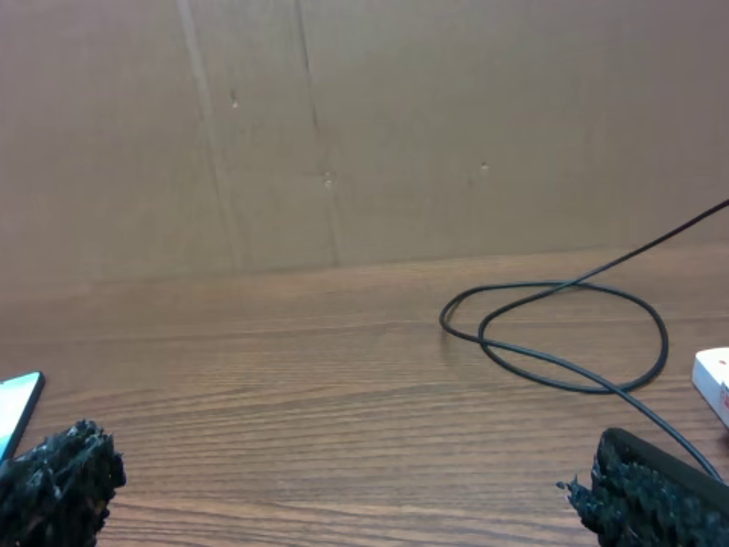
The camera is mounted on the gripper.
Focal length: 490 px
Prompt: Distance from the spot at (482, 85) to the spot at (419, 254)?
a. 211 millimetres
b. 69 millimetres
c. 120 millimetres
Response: a

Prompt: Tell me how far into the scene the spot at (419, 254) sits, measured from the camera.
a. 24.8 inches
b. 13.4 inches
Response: a

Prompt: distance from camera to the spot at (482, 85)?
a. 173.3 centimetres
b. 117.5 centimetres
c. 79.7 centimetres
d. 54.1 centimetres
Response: d

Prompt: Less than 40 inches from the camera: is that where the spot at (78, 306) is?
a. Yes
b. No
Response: a

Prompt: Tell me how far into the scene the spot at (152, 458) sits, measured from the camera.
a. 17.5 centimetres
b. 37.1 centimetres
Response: b

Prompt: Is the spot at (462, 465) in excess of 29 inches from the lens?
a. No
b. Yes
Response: a

